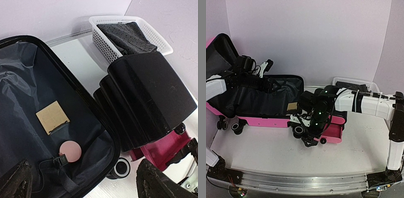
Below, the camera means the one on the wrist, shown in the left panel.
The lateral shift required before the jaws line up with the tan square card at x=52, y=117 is eight centimetres left.
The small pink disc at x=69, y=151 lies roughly twenty-five centimetres from the fingertips.
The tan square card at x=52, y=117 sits thirty-six centimetres from the camera.
